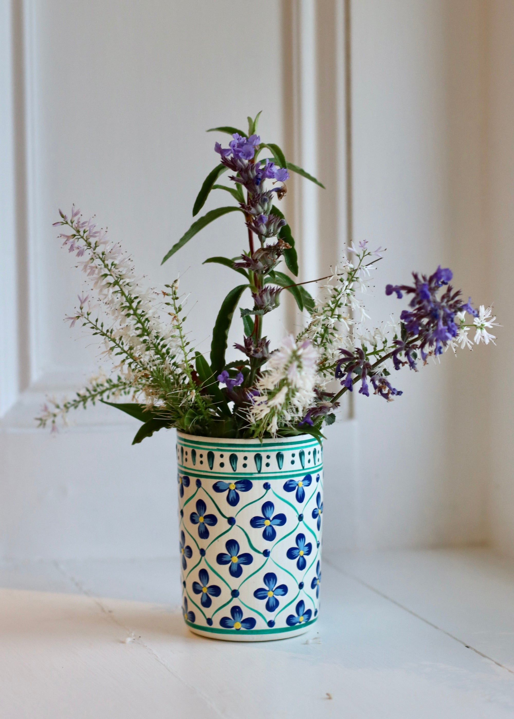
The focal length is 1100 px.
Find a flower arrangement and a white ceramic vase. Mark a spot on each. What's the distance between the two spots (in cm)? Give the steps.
Flower arrangement: pixel (260, 368), depth ≈ 60.8 cm
White ceramic vase: pixel (250, 536), depth ≈ 56.8 cm
Offset across the image ≈ 8.7 cm
Depth offset = 60.8 - 56.8 = 4.0 cm
Straight-line distance = sqrt(offset across the image^2 + depth offset^2) = sqrt(8.7^2 + 4.0^2) = 9.6 cm
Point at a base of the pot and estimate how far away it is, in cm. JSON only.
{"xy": [253, 636], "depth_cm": 57.7}
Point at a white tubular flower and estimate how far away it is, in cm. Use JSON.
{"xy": [286, 386], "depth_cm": 52.1}
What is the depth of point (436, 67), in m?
0.755
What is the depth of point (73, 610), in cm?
63.8
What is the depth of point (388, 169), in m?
0.754
